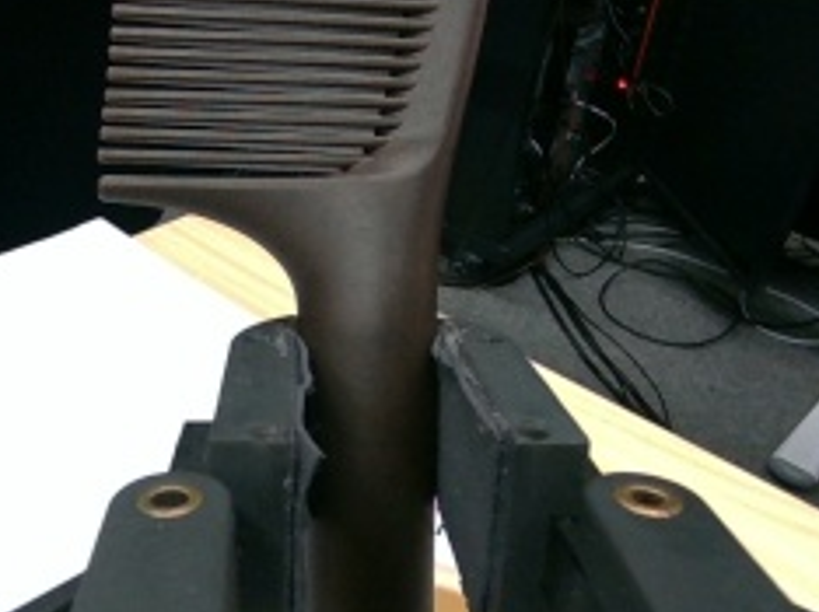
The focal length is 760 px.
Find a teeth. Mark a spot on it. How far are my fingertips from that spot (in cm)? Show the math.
Where the fingertips would meet: pixel (363, 382), depth ~ 11.2 cm
Teeth: pixel (271, 12), depth ~ 9.2 cm
Ahead = object depth - fingertip depth = 9.2 - 11.2 = -2.0 cm
Right of the fingertips ~ -1.3 cm
Down from the fingertips ~ -4.6 cm
Total distance = sqrt(ahead**2 + right**2 + down**2) = sqrt((-2.0)**2 + (-1.3)**2 + (-4.6)**2) = 5.2 cm
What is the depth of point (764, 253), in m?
1.42
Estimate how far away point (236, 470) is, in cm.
7.4
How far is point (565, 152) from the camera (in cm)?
167.2
